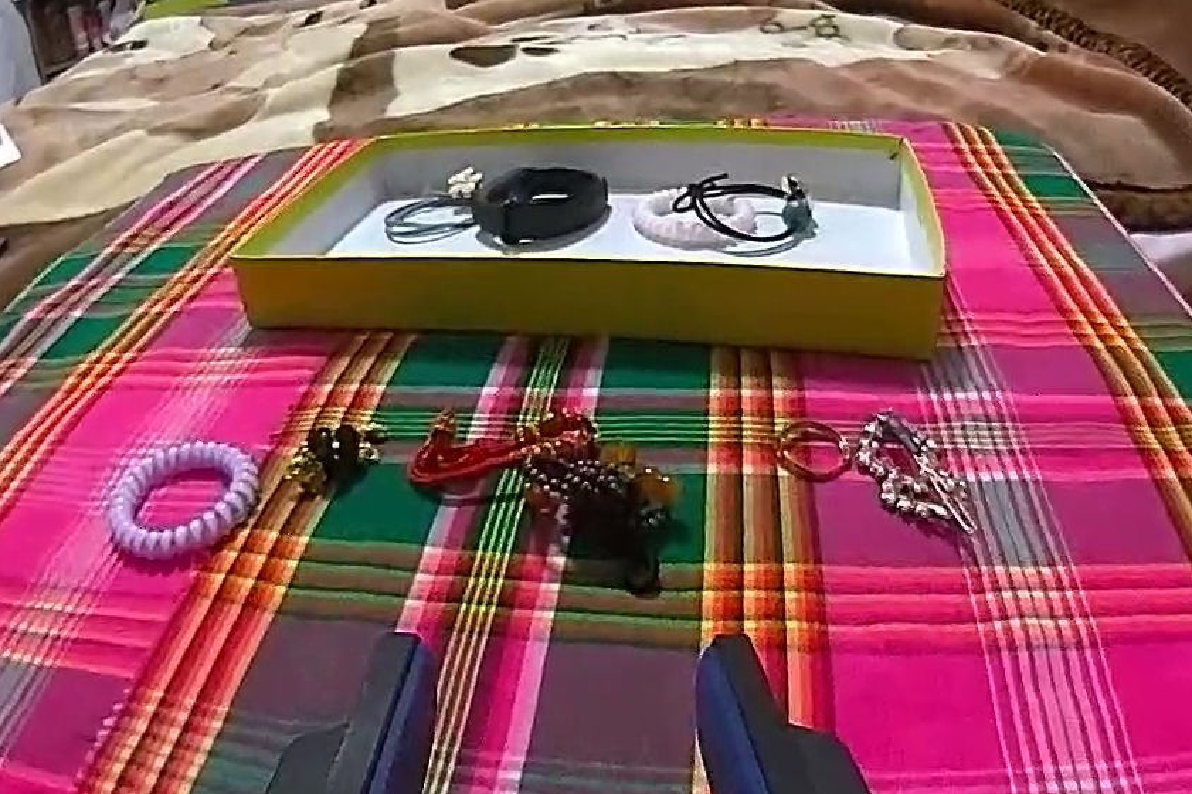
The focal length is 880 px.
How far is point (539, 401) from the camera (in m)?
0.292
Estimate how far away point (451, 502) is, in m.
0.257
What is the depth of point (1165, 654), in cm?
17.8
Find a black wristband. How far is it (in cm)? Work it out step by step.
Position in the image: (498, 209)
Endpoints: (472, 206), (607, 206)
Size in the image = 607 - 472 = 135 px
Physical size ≈ 6.2 cm
Distance from the camera = focal length × physical size / size in the image = 880 × 6.2 / 135 = 40.4 cm
